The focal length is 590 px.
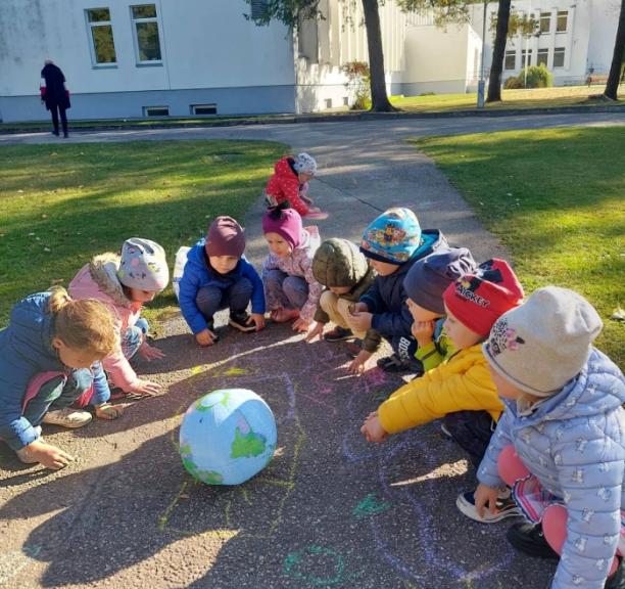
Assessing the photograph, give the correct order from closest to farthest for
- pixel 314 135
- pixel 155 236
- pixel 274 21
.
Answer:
pixel 155 236 < pixel 314 135 < pixel 274 21

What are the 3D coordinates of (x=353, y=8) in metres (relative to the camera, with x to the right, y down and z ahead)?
(1.90, -13.12, 27.27)

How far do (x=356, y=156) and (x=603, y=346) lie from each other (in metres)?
8.07

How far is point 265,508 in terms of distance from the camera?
251 cm

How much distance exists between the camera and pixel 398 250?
327cm

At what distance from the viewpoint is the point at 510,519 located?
2377 millimetres

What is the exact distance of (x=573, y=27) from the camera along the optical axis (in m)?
51.3

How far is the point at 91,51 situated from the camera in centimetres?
2305

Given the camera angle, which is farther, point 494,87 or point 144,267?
point 494,87

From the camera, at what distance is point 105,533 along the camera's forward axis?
242cm

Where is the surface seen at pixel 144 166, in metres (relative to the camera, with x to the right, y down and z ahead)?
(-3.04, -2.32, 10.73)

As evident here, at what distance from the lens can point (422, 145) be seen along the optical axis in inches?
464

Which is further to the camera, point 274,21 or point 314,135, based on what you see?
point 274,21

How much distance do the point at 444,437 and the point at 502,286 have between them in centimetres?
97

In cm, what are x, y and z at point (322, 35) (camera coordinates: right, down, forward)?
(43, -1139, 2611)

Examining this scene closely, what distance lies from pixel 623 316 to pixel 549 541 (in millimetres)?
2366

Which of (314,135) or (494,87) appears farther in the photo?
(494,87)

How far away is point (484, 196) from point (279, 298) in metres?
3.88

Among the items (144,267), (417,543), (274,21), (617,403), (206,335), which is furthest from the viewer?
(274,21)

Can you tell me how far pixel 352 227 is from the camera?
21.3ft

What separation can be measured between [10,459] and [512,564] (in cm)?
236

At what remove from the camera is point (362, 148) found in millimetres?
11938

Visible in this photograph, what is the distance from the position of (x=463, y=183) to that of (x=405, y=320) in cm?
527
